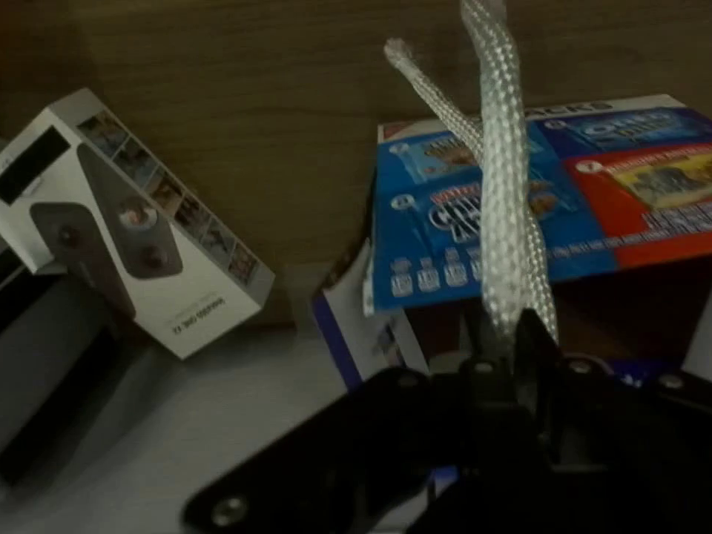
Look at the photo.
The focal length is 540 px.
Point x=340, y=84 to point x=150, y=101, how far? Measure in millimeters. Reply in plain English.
In the real scene, point x=340, y=84 and point x=150, y=101 are separated by 166 mm, point to point.
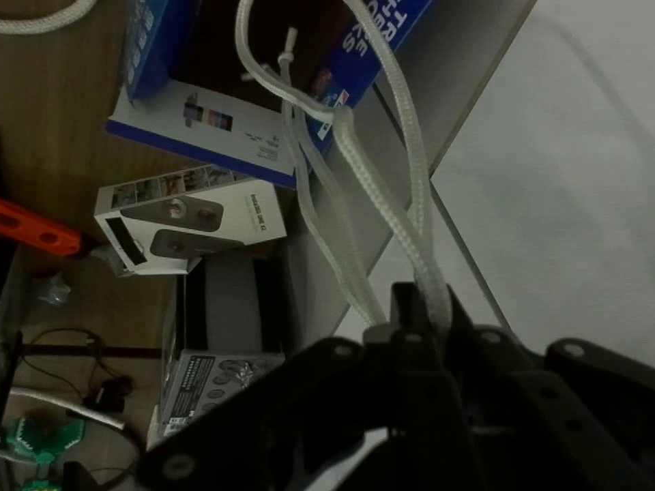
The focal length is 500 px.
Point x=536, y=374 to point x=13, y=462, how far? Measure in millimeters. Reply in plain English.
In the real scene, point x=536, y=374 and point x=13, y=462 are separated by 1343 mm, point to point.
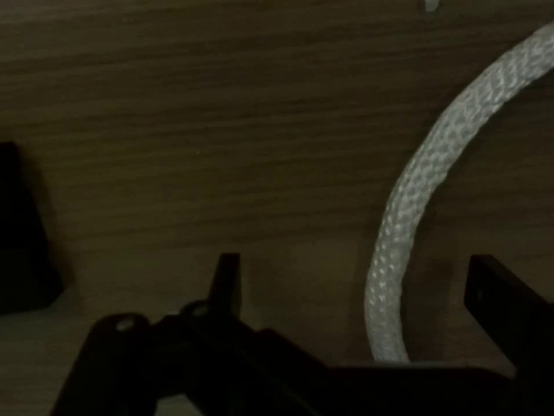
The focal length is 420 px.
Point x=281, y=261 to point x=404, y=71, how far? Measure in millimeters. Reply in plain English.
In the real scene, point x=281, y=261 and point x=404, y=71 are separated by 88 mm, point to point.
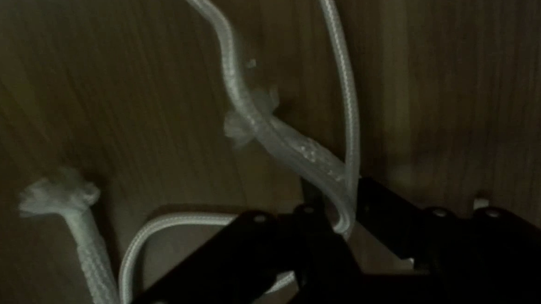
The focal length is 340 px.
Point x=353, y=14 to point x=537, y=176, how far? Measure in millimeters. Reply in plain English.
In the real scene, point x=353, y=14 and point x=537, y=176 are separated by 130 mm, point to point.
